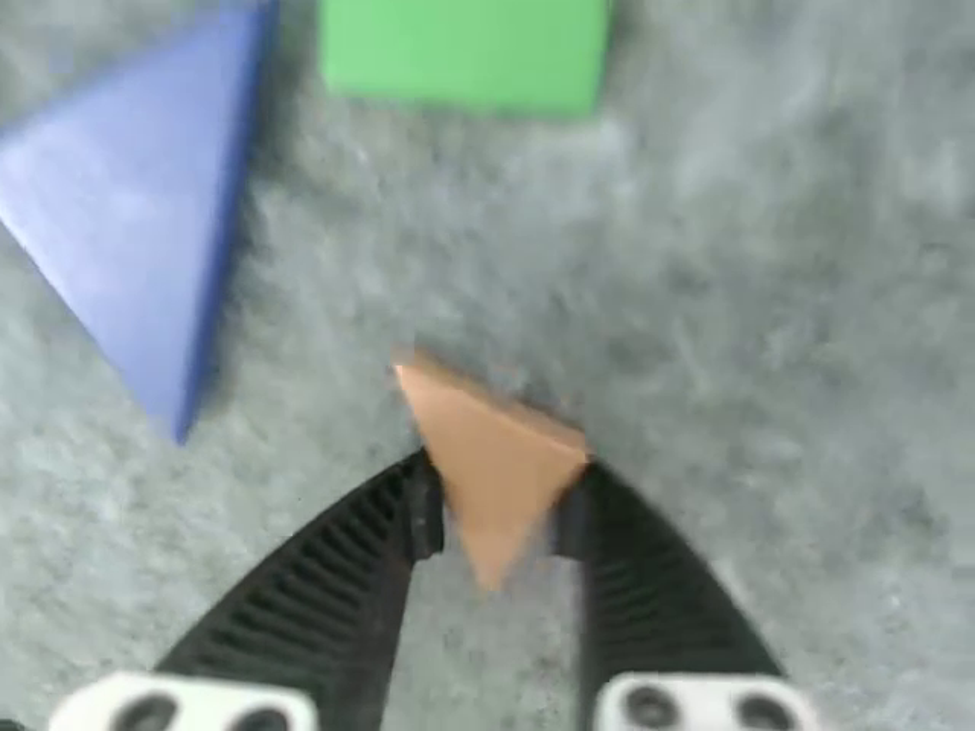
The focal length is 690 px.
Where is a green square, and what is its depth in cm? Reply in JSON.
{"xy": [463, 54], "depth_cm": 9.3}
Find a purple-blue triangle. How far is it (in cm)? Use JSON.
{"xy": [147, 276], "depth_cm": 10.7}
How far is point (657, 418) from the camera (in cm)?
12.1
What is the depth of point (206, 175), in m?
0.101
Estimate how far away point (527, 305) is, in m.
0.112
